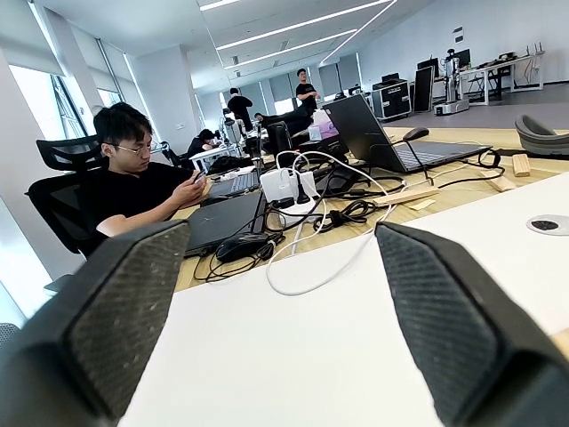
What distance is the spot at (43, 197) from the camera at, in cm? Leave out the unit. 103.4
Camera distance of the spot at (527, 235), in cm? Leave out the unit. 34.9
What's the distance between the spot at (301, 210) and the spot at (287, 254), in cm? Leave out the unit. 15.3
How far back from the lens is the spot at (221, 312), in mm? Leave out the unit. 374
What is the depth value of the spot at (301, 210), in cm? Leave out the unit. 61.0
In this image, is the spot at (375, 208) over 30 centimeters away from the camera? yes
